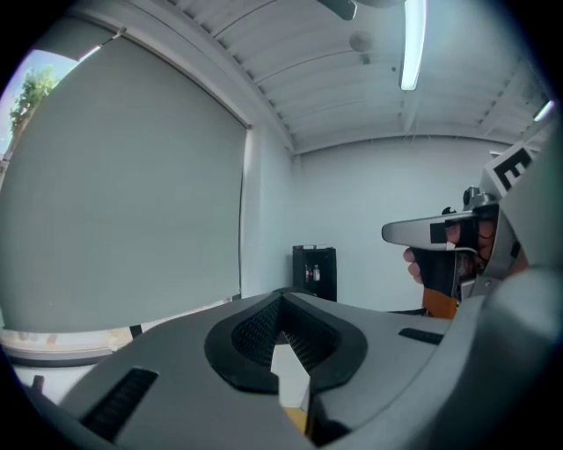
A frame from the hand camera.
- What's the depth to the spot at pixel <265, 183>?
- 1.4 metres
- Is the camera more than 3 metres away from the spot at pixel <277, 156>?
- No
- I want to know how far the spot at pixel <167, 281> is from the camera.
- 0.6 metres
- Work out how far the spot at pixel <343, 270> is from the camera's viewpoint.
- 1.8 metres
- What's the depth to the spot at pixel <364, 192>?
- 1.7 metres
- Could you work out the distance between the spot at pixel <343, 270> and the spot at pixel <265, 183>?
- 1.6 metres
